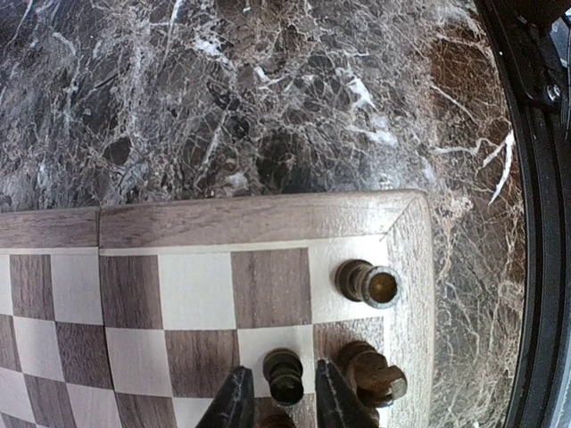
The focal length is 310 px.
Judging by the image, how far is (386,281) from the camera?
3.53 inches

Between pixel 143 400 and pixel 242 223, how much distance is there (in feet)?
0.295

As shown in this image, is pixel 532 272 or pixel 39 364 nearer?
pixel 39 364

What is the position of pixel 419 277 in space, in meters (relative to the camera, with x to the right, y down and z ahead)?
(0.060, 0.026, 0.118)

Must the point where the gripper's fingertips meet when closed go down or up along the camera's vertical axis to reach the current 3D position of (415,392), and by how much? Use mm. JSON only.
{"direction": "down", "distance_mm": 26}

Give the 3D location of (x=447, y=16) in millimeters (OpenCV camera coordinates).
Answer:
(122, -143, 165)

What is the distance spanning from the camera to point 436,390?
0.136 meters

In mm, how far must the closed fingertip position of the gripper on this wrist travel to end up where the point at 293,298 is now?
32

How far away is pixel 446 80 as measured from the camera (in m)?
0.158

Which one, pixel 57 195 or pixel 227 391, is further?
pixel 57 195

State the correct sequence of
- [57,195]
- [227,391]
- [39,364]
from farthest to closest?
[57,195], [39,364], [227,391]

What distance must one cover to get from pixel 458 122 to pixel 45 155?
0.814ft

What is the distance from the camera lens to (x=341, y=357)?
0.111 m

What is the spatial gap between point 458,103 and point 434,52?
3.8 cm

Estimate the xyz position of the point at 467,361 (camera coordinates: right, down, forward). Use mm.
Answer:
(108, 83, 138)

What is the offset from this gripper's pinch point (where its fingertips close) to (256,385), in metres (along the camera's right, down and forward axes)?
(-0.011, 0.015, 0.018)

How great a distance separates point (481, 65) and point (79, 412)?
0.311 meters

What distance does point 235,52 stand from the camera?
0.156 m

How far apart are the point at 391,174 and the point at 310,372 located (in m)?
0.102

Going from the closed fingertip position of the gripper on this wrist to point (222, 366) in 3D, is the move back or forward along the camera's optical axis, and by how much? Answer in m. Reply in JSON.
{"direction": "forward", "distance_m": 0.019}

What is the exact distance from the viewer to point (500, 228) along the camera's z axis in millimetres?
147

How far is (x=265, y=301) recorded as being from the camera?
11.5cm

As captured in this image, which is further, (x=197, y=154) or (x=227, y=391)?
(x=197, y=154)

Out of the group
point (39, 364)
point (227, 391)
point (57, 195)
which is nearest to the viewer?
point (227, 391)

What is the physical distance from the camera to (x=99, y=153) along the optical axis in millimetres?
147

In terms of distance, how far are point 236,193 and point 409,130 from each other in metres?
0.098

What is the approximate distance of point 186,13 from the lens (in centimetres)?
15.9
